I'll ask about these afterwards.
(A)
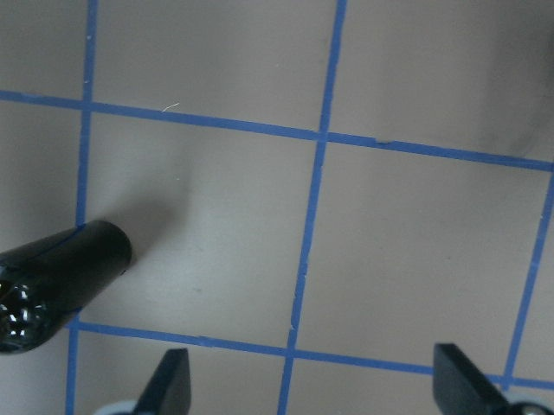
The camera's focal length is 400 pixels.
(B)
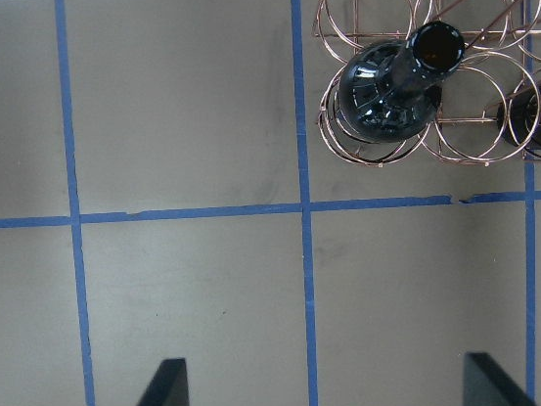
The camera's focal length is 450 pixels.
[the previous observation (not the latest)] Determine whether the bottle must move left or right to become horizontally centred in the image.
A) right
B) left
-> A) right
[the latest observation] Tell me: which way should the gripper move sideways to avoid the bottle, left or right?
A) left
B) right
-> A) left
